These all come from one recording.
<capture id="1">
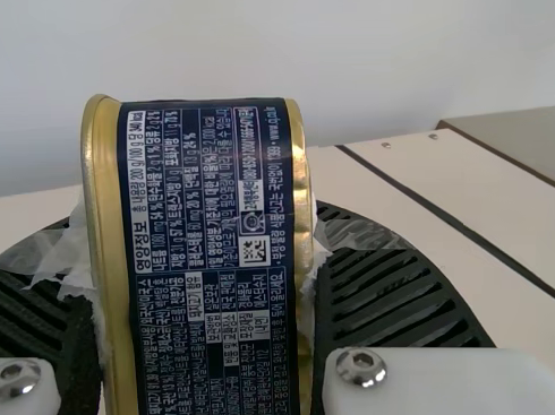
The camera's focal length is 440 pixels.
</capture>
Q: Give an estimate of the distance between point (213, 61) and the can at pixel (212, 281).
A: 40.4 centimeters
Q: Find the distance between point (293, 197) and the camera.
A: 9.7 centimeters
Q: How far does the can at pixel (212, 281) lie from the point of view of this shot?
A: 9.6 centimeters
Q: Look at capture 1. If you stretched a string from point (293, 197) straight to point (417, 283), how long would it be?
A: 3.2 centimeters
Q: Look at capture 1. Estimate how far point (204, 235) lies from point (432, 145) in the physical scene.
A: 66.2 centimeters
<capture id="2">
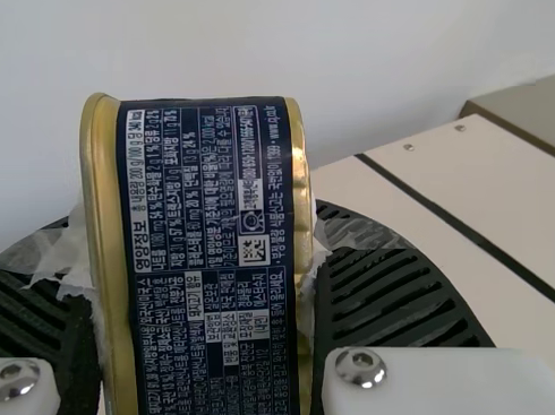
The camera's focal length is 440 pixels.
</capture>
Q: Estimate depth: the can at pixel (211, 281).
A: 9.5 centimeters
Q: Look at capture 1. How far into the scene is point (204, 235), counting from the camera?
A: 9.4 centimeters
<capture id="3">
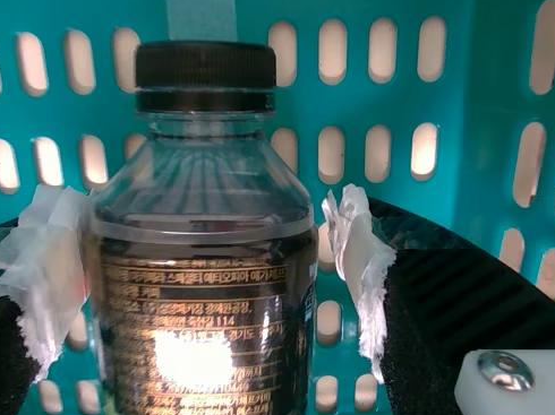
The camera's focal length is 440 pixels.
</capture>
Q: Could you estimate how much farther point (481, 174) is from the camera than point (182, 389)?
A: 6.3 centimeters
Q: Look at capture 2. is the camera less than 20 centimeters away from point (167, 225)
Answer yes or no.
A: yes
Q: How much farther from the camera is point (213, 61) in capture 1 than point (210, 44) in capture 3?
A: 35.5 centimeters
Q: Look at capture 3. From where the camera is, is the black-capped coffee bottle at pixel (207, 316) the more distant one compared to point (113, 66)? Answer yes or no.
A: no
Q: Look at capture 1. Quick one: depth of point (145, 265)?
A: 9.3 centimeters
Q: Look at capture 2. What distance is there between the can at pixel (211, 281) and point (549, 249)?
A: 52.7 centimeters
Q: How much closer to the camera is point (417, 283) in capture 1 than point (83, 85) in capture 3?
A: 6.0 centimeters
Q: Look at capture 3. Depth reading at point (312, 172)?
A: 17.2 centimeters
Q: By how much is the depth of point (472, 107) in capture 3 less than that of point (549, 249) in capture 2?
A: 34.8 centimeters
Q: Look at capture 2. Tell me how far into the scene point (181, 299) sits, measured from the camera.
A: 9.4 centimeters
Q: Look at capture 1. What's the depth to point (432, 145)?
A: 69.7 centimeters
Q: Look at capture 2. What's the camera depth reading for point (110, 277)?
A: 9.1 centimeters
